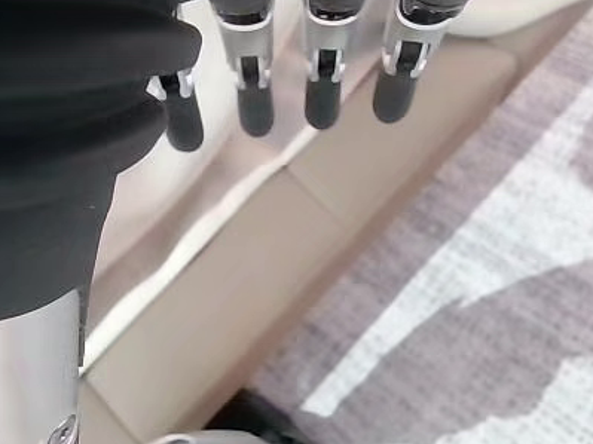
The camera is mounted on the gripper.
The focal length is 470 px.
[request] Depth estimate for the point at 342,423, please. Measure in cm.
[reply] The camera's distance to the point at 342,423 comes out to 58.1 centimeters.
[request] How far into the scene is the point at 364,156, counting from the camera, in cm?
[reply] The camera sees the point at 364,156 at a depth of 43.3 centimeters.
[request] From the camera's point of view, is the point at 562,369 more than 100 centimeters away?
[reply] No.
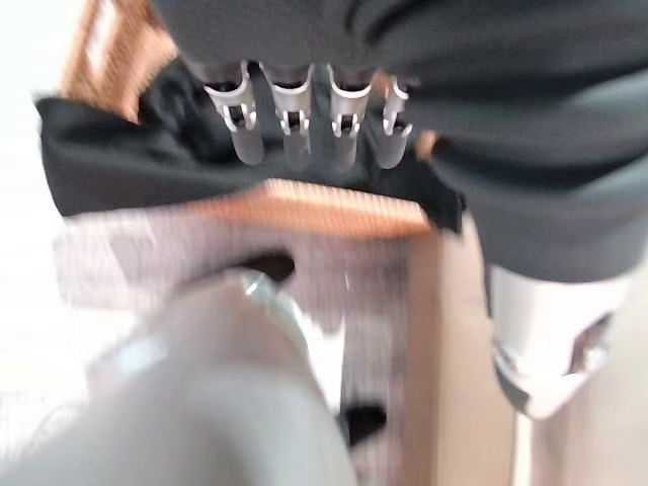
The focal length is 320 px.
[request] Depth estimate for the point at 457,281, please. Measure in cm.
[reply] The camera's distance to the point at 457,281 comes out to 39.4 centimeters.
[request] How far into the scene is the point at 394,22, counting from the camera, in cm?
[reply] The camera sees the point at 394,22 at a depth of 5.5 centimeters.
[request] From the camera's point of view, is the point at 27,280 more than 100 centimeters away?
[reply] No.
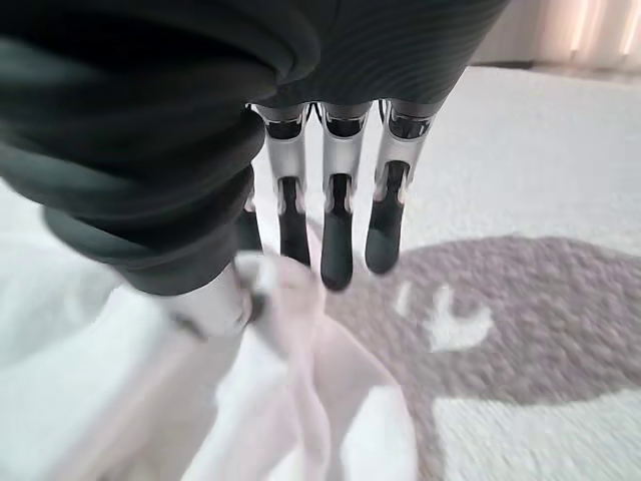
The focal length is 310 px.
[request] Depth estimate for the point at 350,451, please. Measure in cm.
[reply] The camera's distance to the point at 350,451 comes out to 11.8 centimeters.
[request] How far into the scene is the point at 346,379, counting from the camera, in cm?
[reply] The camera sees the point at 346,379 at a depth of 13.2 centimeters.
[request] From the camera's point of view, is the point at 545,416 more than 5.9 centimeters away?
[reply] Yes.
